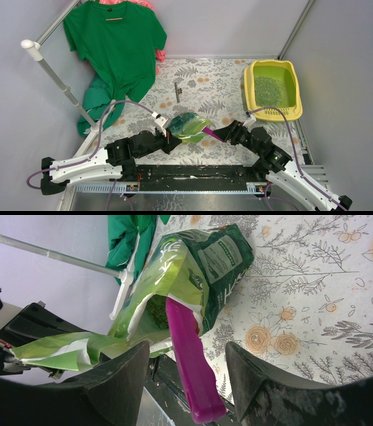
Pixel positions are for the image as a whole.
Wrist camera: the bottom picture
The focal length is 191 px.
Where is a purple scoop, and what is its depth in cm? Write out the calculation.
Location: (183, 325)
Endpoints: (176, 363), (203, 355)
Span in pixels = √((203 - 176)² + (363 - 355)²) = 28 px
True span ≈ 2.2 cm
Distance from the camera = focal length · true span / span in pixels = 191 · 2.2 / 28 = 15.0 cm
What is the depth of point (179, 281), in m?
0.164
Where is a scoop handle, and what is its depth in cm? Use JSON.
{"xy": [193, 382], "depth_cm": 13.2}
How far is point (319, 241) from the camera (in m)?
0.222
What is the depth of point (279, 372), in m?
0.085
